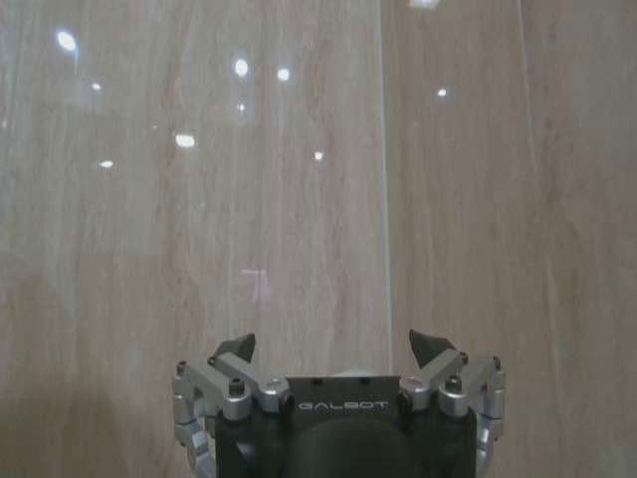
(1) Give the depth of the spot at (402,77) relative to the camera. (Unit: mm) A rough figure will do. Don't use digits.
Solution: four hundred thirty-six millimetres
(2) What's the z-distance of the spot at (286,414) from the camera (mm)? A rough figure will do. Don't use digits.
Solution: one hundred nineteen millimetres
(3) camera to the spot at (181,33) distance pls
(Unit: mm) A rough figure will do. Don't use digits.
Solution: four hundred thirty-nine millimetres
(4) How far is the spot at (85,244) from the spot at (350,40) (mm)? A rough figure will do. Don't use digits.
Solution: four hundred sixteen millimetres
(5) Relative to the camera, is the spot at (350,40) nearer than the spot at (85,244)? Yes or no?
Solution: no
